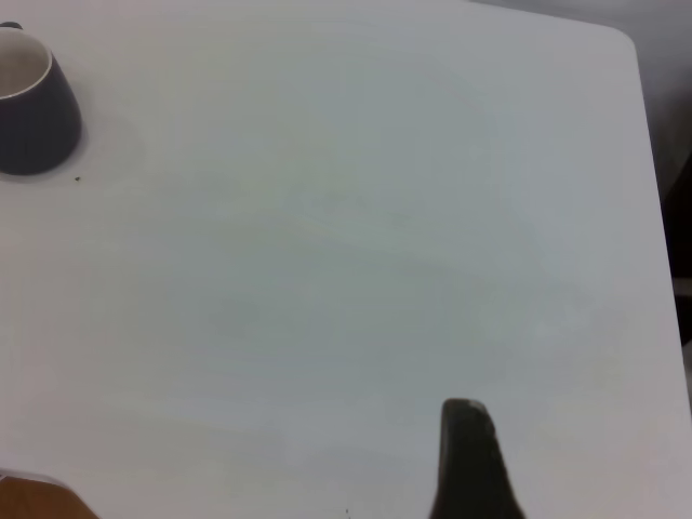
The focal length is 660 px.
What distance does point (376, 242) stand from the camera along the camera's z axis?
1.794 ft

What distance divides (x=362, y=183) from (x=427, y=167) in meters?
0.06

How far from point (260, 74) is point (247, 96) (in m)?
0.03

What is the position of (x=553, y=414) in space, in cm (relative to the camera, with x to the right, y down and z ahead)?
(15.8, 11.1, 49.1)

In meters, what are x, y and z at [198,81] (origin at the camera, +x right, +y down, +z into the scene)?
(-0.131, -0.170, 0.610)

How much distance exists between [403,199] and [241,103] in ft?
0.57

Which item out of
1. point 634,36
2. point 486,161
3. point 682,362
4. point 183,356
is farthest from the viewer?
point 634,36

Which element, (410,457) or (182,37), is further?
(182,37)

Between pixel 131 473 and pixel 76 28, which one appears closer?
pixel 131 473

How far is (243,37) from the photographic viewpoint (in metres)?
0.64

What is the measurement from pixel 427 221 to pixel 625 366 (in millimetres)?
193

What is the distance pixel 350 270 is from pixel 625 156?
29.2 cm

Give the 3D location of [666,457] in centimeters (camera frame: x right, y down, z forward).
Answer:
(23.8, 14.1, 48.4)

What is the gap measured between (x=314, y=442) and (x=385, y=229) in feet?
0.62

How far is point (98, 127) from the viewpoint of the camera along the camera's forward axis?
57.4 centimetres

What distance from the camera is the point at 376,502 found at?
44.8cm

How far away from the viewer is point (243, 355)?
48.8 centimetres

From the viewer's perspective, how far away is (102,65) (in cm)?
60.7

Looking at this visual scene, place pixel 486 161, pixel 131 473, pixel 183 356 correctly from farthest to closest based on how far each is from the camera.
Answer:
pixel 486 161, pixel 183 356, pixel 131 473

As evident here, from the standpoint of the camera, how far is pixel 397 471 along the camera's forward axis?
0.46 m

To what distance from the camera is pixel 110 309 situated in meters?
0.49

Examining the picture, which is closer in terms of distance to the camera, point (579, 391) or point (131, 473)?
point (131, 473)

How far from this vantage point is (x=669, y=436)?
49.2cm
